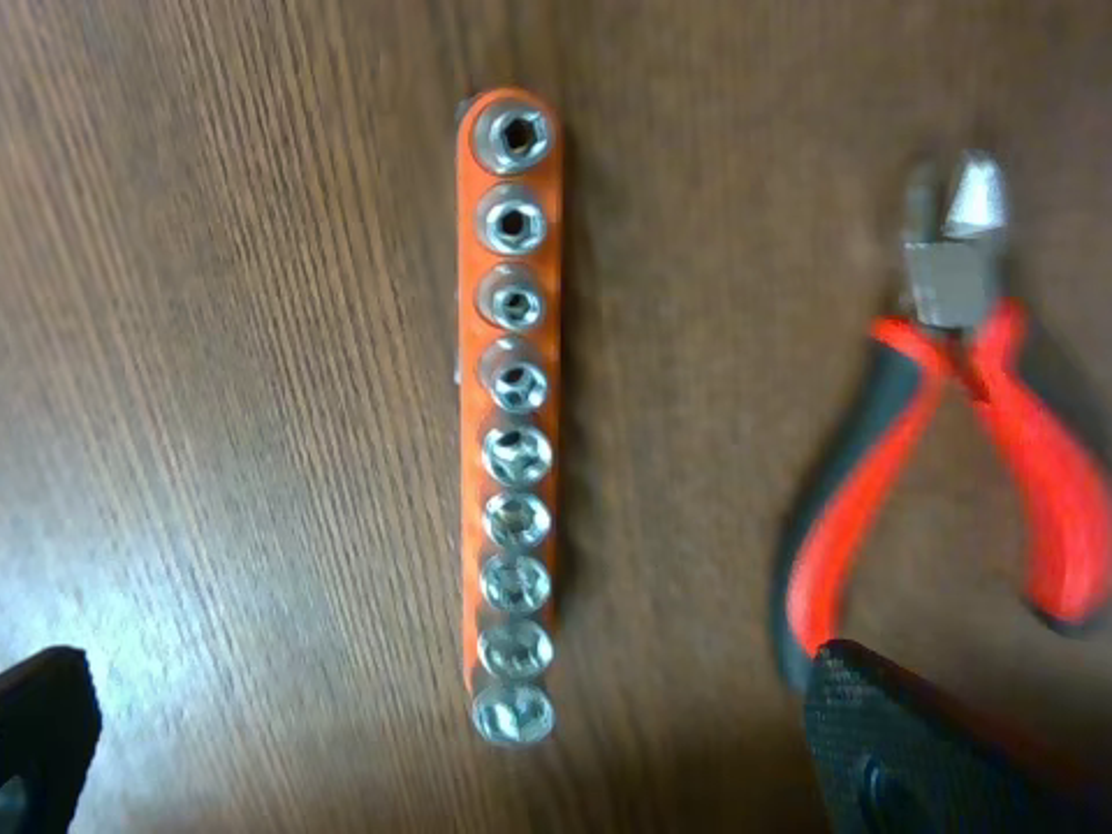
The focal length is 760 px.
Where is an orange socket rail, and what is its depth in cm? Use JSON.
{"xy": [508, 158], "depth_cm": 11.6}
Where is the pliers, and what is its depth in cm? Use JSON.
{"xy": [960, 337], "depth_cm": 14.0}
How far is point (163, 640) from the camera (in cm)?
16.6
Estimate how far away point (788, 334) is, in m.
0.148
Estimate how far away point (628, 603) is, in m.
0.169
